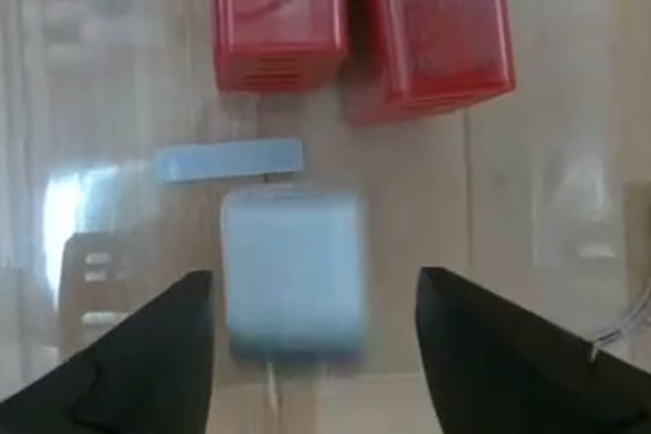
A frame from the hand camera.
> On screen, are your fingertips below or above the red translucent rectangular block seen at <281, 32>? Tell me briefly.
In the camera image, the fingertips are below the red translucent rectangular block seen at <281, 32>.
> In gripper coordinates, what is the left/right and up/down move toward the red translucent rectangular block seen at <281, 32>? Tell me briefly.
Shift 7 mm to the left and 41 mm up.
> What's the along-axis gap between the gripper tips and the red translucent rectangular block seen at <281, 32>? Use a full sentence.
The red translucent rectangular block seen at <281, 32> lies ahead of the gripper tips, along the gripper axis, by 31 mm.
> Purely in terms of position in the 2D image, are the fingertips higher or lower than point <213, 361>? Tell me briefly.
The fingertips are higher in the 2D image.
